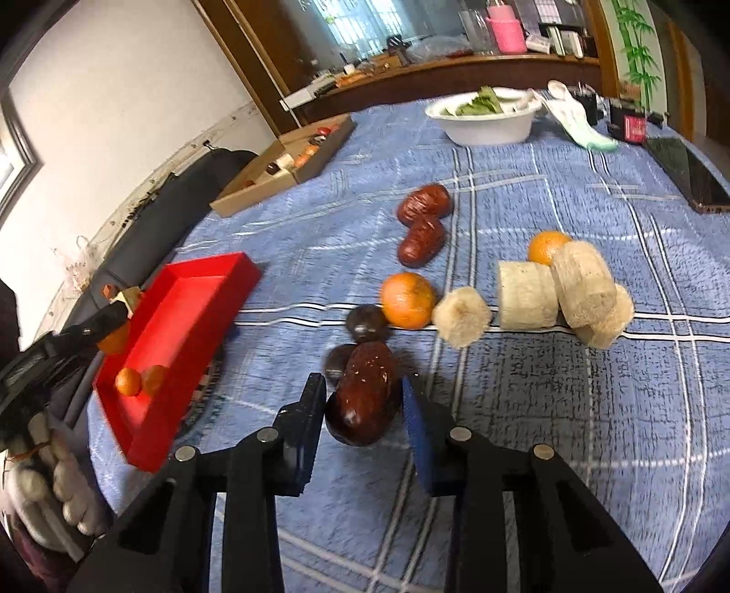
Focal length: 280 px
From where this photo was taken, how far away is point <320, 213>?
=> 30.6 centimeters
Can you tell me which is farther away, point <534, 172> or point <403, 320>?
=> point <534, 172>
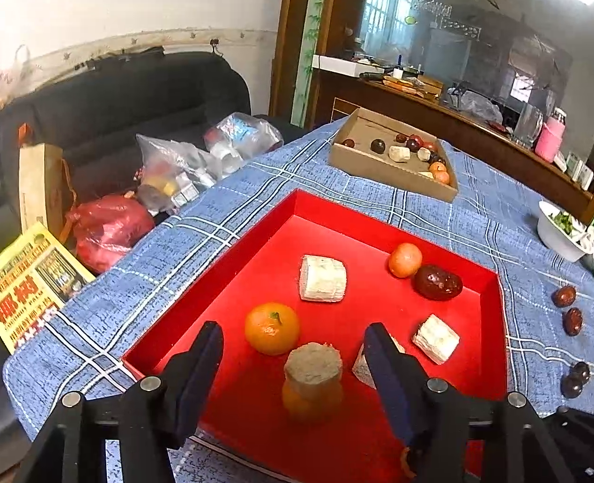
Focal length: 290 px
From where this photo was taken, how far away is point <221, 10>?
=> 102.1 centimeters
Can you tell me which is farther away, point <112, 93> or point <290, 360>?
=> point <112, 93>
